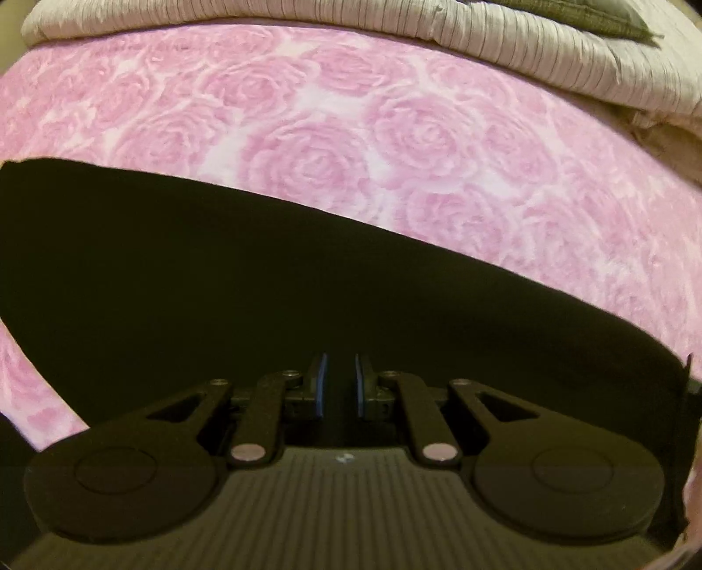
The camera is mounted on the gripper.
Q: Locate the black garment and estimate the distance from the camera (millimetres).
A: (272, 280), 202 millimeters
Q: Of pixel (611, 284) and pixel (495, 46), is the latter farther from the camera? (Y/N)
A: Y
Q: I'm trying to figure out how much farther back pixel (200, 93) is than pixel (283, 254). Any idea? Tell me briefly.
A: About 69 millimeters.
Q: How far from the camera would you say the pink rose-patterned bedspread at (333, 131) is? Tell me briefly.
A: It's 268 millimeters away.
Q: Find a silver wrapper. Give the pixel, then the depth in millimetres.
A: I don't see a silver wrapper.
